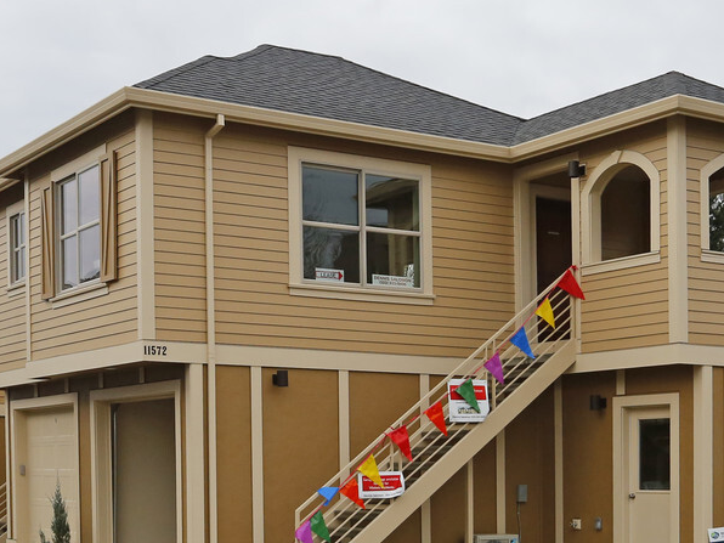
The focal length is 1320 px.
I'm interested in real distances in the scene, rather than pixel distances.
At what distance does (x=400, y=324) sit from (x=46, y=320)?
4905 mm

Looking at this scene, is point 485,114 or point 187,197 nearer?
point 187,197

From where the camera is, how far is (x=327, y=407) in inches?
665

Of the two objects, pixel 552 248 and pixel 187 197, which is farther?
pixel 552 248

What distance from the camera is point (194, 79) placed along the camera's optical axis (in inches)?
680

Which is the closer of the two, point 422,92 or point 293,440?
point 293,440

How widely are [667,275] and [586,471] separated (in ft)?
10.1

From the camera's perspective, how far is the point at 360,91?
19.6m

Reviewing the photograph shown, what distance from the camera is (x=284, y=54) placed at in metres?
20.5

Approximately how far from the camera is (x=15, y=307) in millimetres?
20577

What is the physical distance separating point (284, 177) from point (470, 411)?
3.78 m

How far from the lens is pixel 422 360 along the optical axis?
58.6 ft

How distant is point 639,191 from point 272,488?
286 inches

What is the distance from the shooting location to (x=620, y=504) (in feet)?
57.3

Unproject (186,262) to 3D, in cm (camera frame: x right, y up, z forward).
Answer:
(-213, 10, 1589)

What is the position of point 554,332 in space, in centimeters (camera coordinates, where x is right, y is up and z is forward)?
(258, -82, 1803)

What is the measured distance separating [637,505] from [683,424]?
4.30 feet

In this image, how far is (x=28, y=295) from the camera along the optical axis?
61.5ft

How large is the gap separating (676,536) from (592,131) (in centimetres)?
523

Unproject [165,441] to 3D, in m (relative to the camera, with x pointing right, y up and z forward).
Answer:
(-2.80, -2.43, 18.70)

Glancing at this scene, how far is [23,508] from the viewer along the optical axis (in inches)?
808
